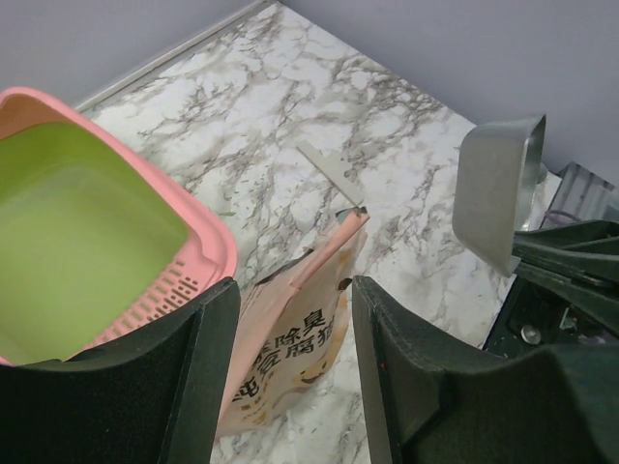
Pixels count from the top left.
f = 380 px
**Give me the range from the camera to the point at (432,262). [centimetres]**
About 59 cm.

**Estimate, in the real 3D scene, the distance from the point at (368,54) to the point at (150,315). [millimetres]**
About 715 mm.

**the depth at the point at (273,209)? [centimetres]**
About 59 cm.

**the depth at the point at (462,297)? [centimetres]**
About 57 cm.

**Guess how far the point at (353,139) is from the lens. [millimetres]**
About 683 mm.

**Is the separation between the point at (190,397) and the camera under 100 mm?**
Yes.

